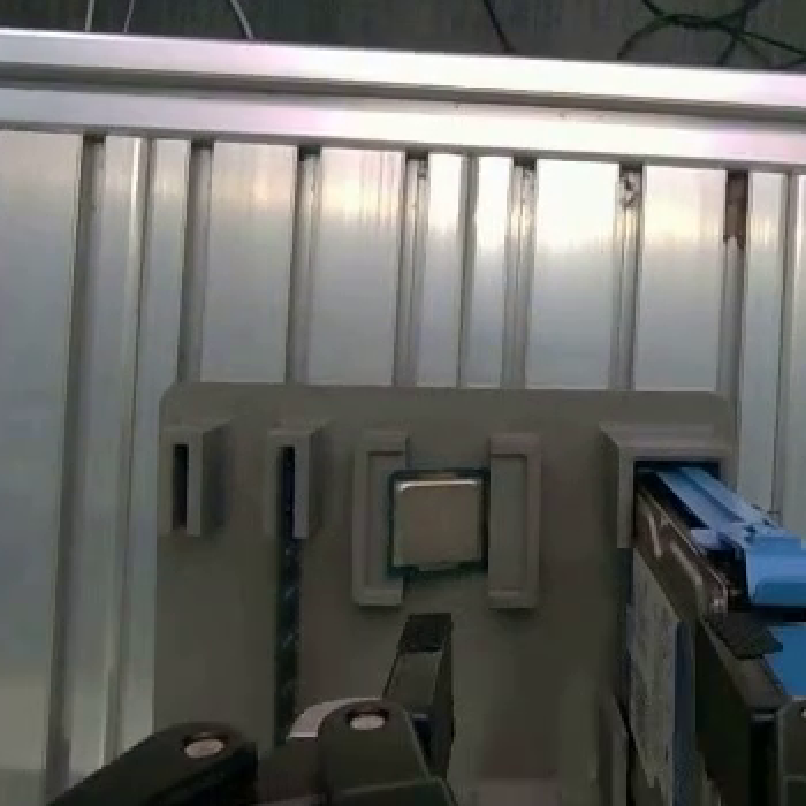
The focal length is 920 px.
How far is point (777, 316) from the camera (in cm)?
34.3
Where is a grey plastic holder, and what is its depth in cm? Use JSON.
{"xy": [226, 625], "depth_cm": 32.6}
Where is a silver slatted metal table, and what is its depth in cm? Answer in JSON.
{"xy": [19, 314], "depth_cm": 33.7}
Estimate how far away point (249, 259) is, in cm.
33.9
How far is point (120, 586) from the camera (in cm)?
33.7
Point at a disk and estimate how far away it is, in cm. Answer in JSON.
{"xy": [744, 579], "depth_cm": 18.4}
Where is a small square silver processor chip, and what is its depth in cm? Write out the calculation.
Location: (438, 523)
Opposite edges: (438, 475), (438, 569)
Apparent size = 569 - 475 = 94 px
Actual size ~ 3.3 cm
Distance = focal length * actual size / apparent size = 920 * 3.3 / 94 = 32.3 cm
